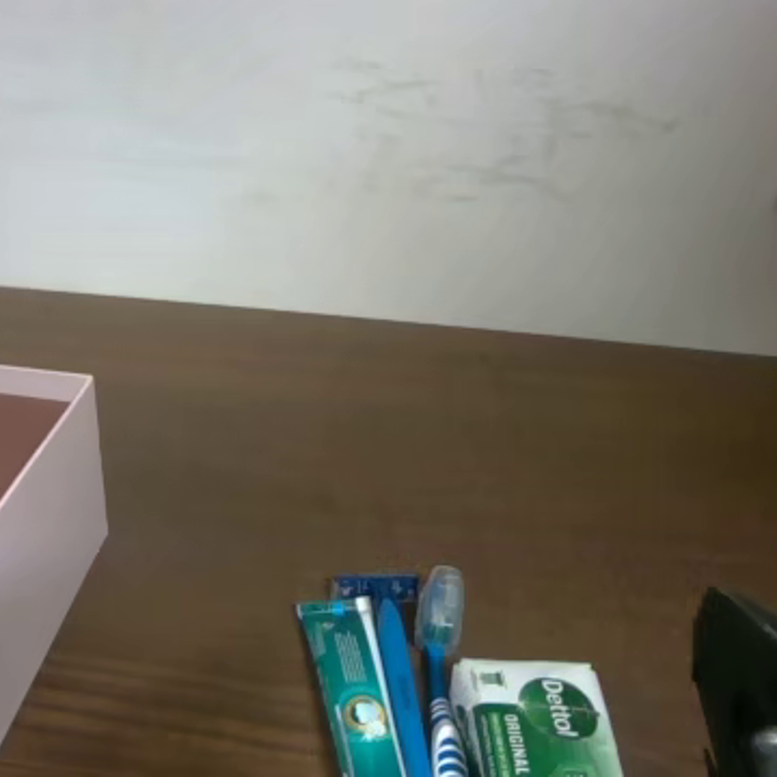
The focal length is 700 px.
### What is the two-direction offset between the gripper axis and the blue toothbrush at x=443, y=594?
The gripper should go 62 mm to the right and 139 mm down.

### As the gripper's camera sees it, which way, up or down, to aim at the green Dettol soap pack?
Camera frame says down.

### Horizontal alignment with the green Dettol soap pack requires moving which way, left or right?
Easy: right.

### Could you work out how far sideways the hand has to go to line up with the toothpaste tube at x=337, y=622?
About 15 mm to the right, I think.

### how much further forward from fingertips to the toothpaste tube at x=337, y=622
About 163 mm along the axis.

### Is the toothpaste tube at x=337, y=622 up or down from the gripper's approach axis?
Go down.

